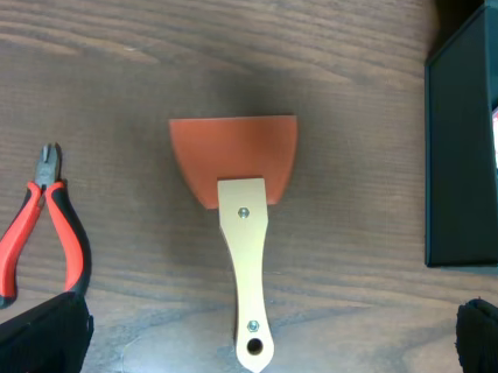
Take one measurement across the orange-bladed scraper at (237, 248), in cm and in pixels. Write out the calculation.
Physical size ≈ 17.2 cm
Edges: (233, 118), (242, 364)
Size in the image = sqrt((242 - 233)^2 + (364 - 118)^2) = 246 px
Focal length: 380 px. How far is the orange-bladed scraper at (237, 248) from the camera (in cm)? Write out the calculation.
Depth = focal length * physical size / size in the image = 380 * 17.2 / 246 = 26.6 cm
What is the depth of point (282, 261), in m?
0.276
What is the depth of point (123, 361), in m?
0.245
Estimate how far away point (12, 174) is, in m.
0.263
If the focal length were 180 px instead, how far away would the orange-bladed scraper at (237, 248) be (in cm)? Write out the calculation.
Depth = focal length * physical size / size in the image = 180 * 17.2 / 246 = 12.6 cm
